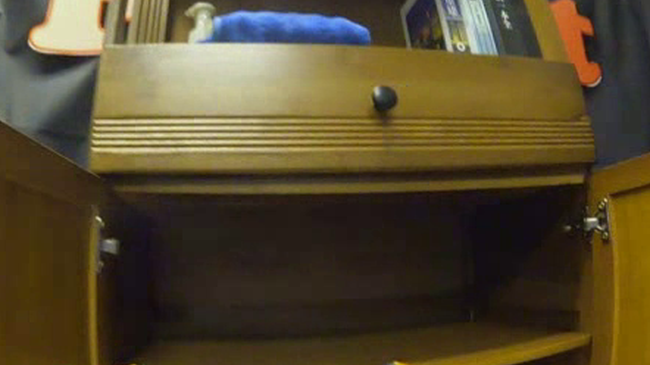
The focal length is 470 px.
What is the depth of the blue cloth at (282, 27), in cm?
52.5
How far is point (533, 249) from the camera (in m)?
0.554
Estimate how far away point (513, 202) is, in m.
0.607
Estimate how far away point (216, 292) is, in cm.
68.0
